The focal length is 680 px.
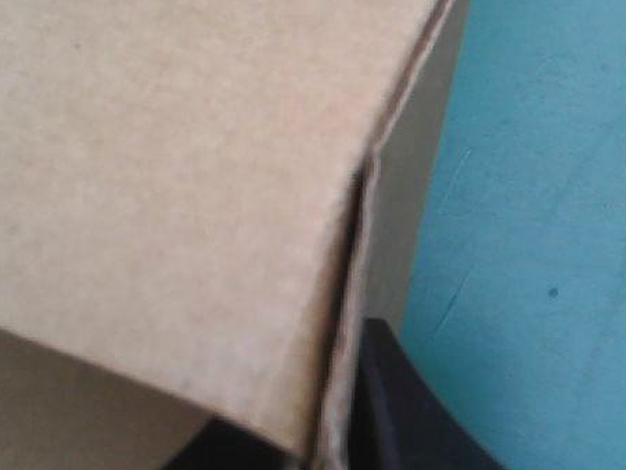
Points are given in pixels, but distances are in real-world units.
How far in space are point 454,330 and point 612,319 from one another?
54mm

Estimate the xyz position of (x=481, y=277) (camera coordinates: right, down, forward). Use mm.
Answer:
(63, 16, 256)

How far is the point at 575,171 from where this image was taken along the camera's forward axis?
0.259 metres

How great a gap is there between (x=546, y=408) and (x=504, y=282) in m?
0.045

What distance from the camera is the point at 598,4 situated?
27.8cm

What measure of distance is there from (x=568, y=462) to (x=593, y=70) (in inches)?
5.84

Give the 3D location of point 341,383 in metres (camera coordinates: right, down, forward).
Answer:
(0.004, 0.019, 0.090)

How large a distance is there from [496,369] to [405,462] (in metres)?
0.176

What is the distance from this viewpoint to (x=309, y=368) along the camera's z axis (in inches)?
3.36

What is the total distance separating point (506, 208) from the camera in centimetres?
26.1

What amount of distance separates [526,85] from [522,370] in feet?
0.374

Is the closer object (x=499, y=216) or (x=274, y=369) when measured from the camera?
(x=274, y=369)

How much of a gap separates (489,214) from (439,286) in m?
0.034

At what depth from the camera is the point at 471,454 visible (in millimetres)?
80

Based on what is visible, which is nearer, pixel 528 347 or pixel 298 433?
pixel 298 433

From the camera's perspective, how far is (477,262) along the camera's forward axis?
10.16 inches

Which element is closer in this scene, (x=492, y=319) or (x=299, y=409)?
(x=299, y=409)

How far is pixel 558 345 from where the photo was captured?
24.1 centimetres

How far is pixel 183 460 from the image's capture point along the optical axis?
0.258 feet

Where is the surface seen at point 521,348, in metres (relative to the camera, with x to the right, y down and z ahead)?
(0.074, 0.040, 0.245)

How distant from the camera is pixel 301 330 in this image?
0.084 metres
